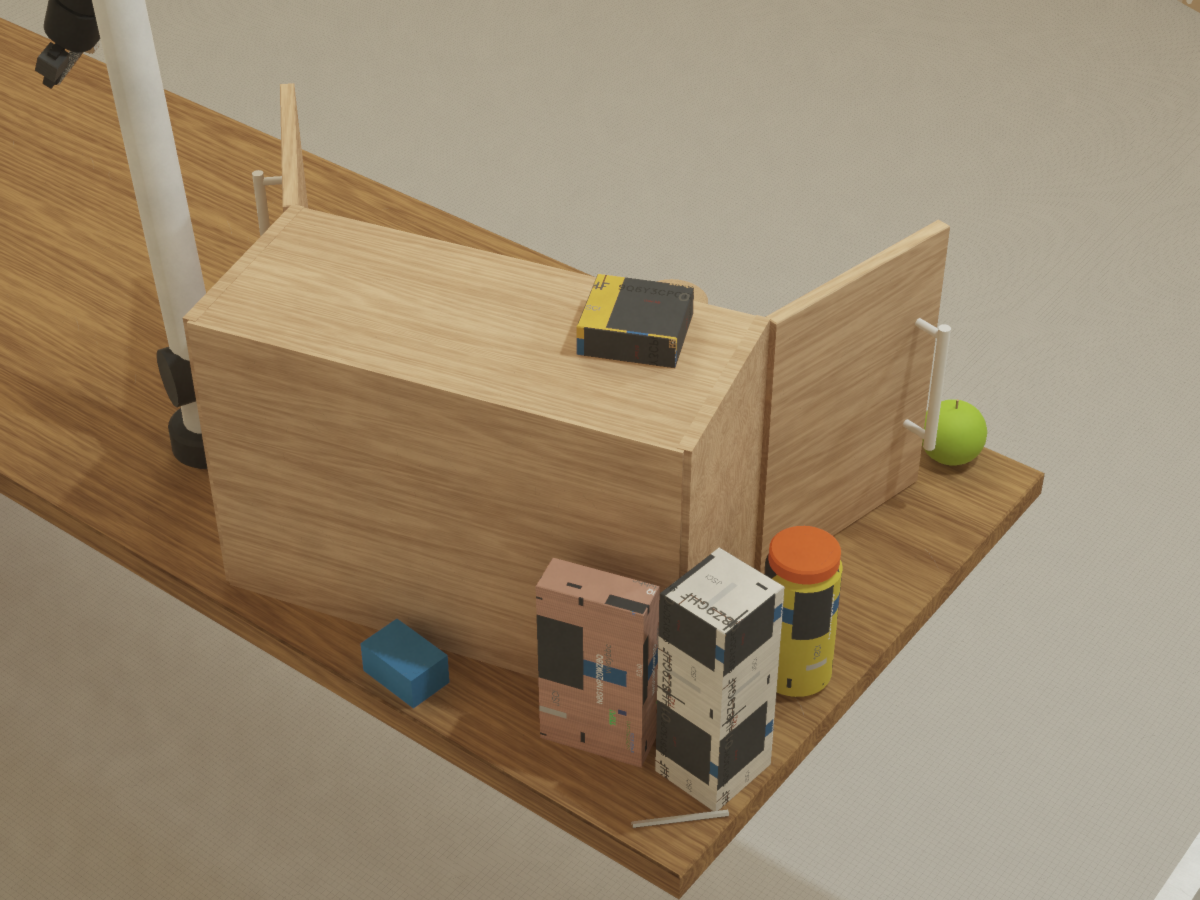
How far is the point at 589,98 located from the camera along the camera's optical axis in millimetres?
4158

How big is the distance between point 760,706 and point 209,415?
527 mm

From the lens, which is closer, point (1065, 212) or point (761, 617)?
point (761, 617)

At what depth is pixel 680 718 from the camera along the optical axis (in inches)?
64.11

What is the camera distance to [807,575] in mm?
1662

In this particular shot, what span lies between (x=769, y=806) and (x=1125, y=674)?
579 millimetres

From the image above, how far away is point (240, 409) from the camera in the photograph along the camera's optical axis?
1.715 meters

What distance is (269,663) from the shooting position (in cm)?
294.3

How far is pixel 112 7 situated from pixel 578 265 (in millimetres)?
1995

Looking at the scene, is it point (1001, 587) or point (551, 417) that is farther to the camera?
point (1001, 587)

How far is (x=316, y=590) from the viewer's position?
1823 millimetres

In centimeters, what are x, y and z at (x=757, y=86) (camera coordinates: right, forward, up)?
(32.4, 419.3, 74.8)

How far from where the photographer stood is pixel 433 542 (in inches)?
67.78

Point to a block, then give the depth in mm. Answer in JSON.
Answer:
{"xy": [405, 663], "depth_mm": 1744}

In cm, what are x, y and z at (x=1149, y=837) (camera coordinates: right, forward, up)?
(72.7, 269.6, -51.3)

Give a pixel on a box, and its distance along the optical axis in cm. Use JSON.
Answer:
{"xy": [635, 320], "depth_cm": 162.7}

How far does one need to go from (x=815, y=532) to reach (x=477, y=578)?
0.288 m

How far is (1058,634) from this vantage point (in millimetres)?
2984

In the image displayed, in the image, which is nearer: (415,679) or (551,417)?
(551,417)
